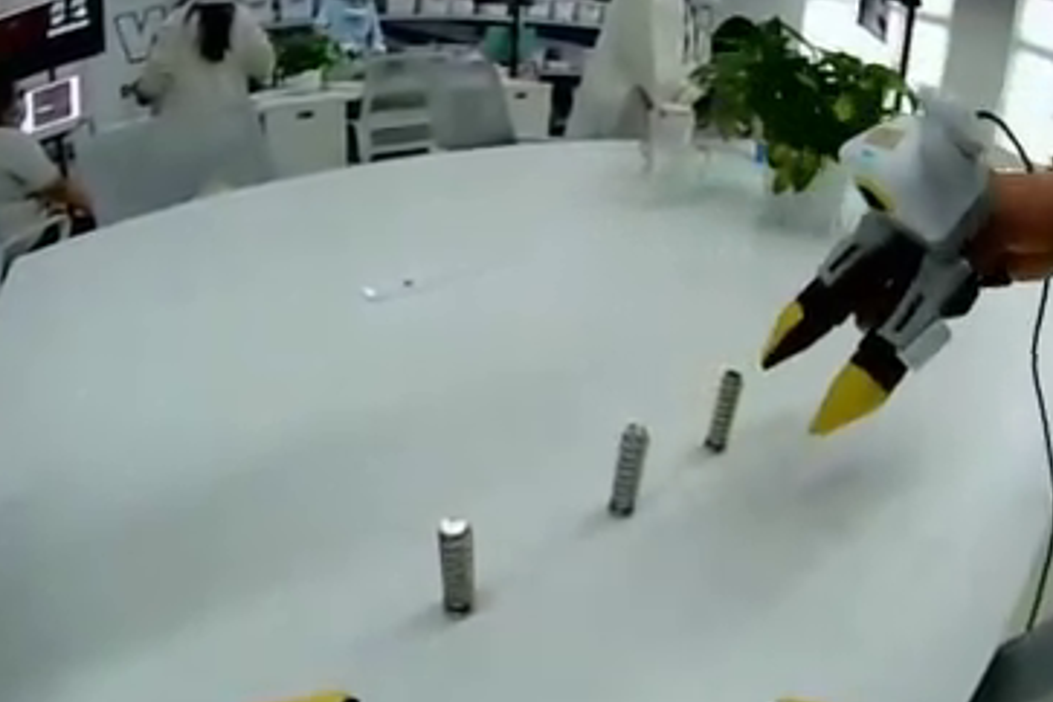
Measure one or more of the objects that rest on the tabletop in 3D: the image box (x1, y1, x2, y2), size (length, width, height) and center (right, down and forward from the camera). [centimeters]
- silver cylindrical battery: [438, 519, 476, 615], [1.3, 1.1, 5.8], [-3.3, 10.2, 26.5] cm

